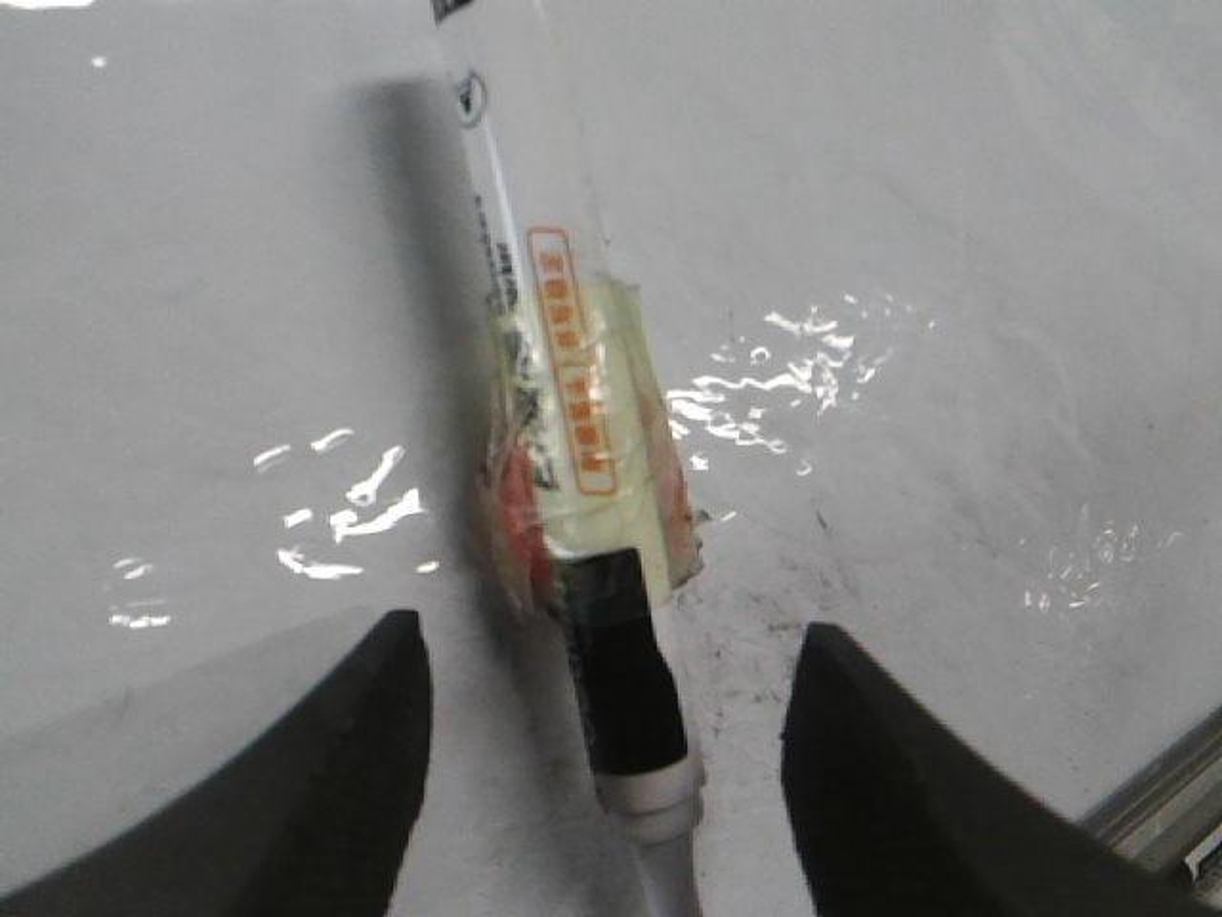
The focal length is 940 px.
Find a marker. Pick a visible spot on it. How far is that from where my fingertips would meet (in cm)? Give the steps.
Where the fingertips would meet: pixel (608, 688), depth: about 11.6 cm
Marker: pixel (596, 545), depth: about 10.9 cm
Forward = object depth - fingertip depth = 10.9 - 11.6 = -0.7 cm
Right of the fingertips: about -0.1 cm
Down from the fingertips: about -1.9 cm
Distance = sqrt(forward^2 + right^2 + down^2) = sqrt((-0.7)^2 + (-0.1)^2 + (-1.9)^2) = 2.0 cm
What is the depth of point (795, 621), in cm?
16.4
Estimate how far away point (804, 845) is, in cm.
10.6
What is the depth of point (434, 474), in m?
0.132
